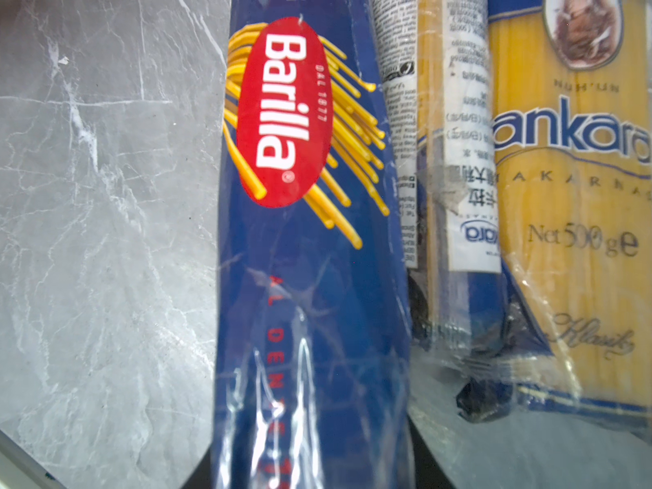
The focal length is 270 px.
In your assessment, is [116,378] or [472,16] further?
[116,378]

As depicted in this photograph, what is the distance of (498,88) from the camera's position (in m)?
0.128

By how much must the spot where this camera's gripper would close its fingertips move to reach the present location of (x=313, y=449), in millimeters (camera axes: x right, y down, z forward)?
(-1, -13, -45)

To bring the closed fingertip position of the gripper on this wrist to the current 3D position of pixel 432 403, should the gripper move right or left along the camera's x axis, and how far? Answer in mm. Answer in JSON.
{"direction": "right", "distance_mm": 55}

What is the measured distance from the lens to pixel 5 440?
161 mm

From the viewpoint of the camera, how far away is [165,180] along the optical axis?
169 millimetres

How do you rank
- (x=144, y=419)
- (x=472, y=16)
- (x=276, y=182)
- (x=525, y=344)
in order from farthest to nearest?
1. (x=144, y=419)
2. (x=472, y=16)
3. (x=525, y=344)
4. (x=276, y=182)

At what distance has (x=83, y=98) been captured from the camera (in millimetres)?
183

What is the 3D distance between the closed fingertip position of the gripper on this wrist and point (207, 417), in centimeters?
9.0

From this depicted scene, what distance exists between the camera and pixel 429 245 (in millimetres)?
112

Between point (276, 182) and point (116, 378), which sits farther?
point (116, 378)

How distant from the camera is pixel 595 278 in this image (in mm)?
111

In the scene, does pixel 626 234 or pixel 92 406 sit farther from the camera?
pixel 92 406

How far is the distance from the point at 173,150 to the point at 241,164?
0.410 ft

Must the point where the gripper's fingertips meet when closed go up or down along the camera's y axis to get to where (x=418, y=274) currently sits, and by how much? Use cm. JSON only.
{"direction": "up", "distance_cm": 3.7}

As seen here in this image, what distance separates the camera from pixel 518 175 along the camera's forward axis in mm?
119

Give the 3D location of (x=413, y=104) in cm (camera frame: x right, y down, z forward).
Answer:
(4.0, -6.0, 12.4)

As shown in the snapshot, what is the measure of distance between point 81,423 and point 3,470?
57 mm

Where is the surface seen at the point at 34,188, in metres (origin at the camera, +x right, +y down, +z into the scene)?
(-0.192, -0.034, 0.178)

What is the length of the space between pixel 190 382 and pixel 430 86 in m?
0.186

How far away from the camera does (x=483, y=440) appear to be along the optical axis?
0.444ft

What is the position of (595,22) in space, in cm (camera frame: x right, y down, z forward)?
(12.7, -9.7, 12.7)

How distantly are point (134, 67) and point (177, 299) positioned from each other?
0.151 m

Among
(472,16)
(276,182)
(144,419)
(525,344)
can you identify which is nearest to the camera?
(276,182)

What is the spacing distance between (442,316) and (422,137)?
0.071m

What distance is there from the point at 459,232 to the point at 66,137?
0.246 m

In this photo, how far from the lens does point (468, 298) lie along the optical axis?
10.7 cm
